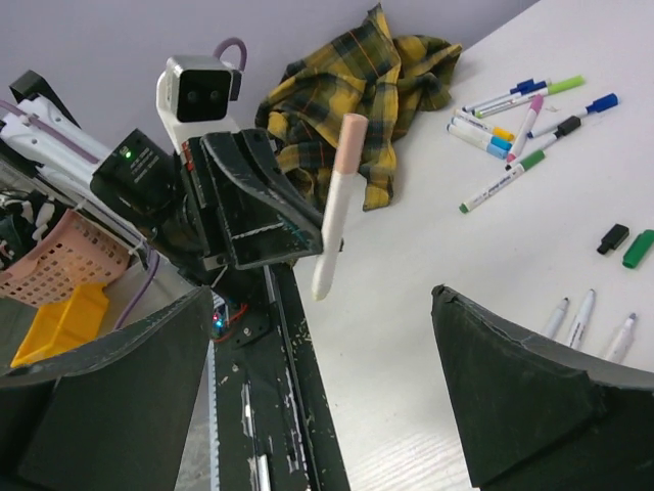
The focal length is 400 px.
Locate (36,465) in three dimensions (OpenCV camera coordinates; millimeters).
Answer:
(-45, 34, 62)

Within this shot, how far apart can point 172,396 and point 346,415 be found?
359 millimetres

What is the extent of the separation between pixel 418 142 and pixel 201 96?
43.2cm

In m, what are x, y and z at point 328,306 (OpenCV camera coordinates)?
(0.002, 0.080, 0.538)

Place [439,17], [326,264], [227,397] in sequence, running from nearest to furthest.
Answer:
[326,264]
[227,397]
[439,17]

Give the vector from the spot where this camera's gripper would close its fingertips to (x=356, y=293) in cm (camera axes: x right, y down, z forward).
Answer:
(4.0, 4.4, 37.7)

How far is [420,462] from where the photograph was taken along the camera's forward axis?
366mm

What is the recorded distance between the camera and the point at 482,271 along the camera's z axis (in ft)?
1.48

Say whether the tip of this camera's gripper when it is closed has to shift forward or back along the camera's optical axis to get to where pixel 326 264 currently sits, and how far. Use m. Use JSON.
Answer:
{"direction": "forward", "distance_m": 0.096}

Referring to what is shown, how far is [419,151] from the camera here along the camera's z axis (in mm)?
628

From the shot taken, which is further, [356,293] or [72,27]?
[72,27]

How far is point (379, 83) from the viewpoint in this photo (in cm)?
66.6

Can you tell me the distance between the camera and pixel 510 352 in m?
0.09

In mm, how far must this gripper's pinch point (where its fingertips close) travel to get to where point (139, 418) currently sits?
76

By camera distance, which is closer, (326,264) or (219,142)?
(326,264)

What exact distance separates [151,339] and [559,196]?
0.48 m

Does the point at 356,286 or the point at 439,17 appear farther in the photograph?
the point at 439,17

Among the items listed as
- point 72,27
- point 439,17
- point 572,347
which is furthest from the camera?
point 439,17

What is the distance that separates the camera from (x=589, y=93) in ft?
1.71

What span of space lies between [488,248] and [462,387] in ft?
1.24

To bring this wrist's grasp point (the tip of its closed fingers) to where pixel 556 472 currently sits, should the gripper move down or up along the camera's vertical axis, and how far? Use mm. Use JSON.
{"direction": "down", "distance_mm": 25}

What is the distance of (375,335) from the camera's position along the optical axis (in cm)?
47.3

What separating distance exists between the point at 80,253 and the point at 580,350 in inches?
34.61

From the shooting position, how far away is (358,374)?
0.45 m

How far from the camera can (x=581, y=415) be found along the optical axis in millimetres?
63

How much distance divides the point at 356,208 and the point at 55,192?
63.0 centimetres

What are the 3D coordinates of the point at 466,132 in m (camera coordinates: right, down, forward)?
(0.205, -0.168, 0.584)
